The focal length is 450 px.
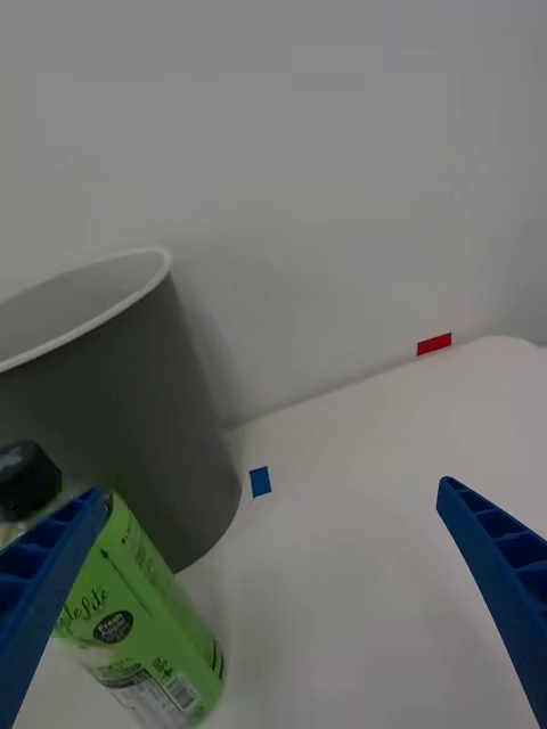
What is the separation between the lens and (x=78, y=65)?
34.5 cm

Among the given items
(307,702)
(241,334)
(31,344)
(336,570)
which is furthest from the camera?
(241,334)

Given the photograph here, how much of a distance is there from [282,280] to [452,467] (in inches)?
9.44

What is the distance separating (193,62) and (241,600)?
0.427m

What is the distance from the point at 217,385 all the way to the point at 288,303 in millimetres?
122

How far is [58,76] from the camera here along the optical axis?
346 millimetres

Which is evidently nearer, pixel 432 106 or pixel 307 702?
pixel 307 702

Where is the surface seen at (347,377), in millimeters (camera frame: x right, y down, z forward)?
(89, 14, 530)

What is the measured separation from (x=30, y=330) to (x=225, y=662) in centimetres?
32.2

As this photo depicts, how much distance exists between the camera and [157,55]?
0.352m

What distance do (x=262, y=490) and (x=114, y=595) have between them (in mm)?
227

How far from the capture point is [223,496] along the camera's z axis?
390 mm

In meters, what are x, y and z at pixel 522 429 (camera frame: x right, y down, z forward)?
(0.223, 0.058, 0.396)

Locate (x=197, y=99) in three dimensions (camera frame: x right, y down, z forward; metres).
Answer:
(-0.062, -0.222, 0.370)

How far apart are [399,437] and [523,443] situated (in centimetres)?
10.6

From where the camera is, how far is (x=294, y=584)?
33.4 centimetres

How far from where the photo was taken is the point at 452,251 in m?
0.486

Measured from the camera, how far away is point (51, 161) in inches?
14.53

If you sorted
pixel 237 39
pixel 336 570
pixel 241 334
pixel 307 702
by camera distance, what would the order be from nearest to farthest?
pixel 307 702, pixel 336 570, pixel 237 39, pixel 241 334

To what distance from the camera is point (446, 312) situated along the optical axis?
52.0 cm

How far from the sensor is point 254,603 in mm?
331

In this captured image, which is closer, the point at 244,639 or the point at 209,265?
the point at 244,639
